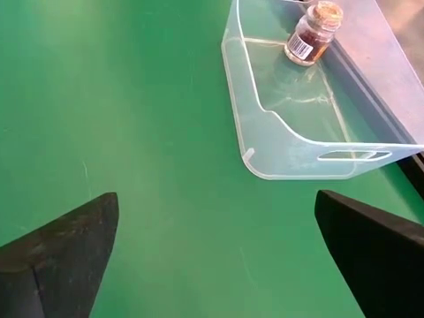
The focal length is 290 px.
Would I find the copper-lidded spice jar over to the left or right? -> right
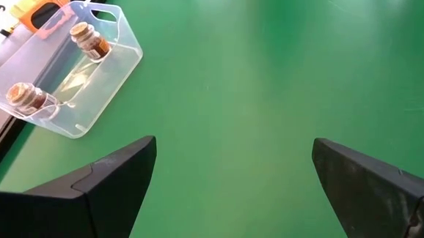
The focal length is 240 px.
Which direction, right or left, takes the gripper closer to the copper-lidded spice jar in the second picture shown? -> left
